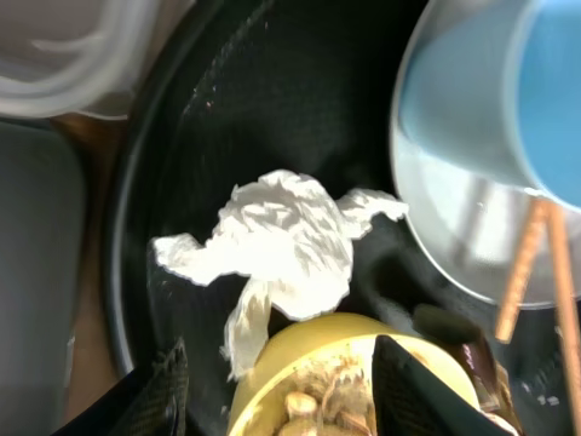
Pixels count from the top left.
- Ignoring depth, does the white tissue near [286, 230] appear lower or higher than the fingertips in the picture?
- higher
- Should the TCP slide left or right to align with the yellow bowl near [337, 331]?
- right
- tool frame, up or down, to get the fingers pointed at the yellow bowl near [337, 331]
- down
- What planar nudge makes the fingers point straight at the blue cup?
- right: 3.7 inches, then up: 1.9 inches
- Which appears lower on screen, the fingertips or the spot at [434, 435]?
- the spot at [434, 435]
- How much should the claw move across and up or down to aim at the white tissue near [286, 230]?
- right: 0.1 inches, then up: 0.1 inches
